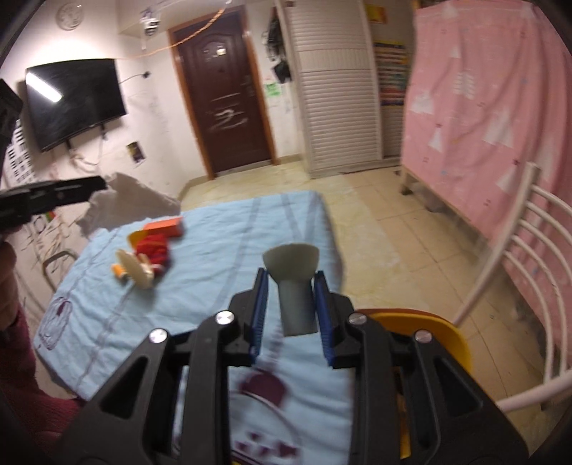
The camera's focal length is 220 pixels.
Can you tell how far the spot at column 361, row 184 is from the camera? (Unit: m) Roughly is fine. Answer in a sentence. The spot at column 361, row 184 appears at a camera distance of 1.9 meters.
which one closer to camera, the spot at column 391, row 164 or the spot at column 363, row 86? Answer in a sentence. Comparing the spot at column 391, row 164 and the spot at column 363, row 86, the smaller distance from the camera belongs to the spot at column 363, row 86.
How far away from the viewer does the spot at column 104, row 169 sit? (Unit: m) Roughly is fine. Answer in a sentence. From where the picture was taken, the spot at column 104, row 169 is about 1.1 meters away.
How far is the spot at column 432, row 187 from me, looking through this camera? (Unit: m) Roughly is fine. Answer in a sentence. Looking through the camera, the spot at column 432, row 187 is about 1.2 meters away.
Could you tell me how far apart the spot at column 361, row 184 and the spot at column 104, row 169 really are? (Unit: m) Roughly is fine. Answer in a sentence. The direct distance between the spot at column 361, row 184 and the spot at column 104, row 169 works out to 2.1 meters.
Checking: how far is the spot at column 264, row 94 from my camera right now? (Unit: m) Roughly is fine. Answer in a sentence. Along the camera's viewing axis, the spot at column 264, row 94 is 2.1 meters out.
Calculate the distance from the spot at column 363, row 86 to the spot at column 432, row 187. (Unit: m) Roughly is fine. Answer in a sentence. The estimated distance from the spot at column 432, row 187 to the spot at column 363, row 86 is 1.1 meters.
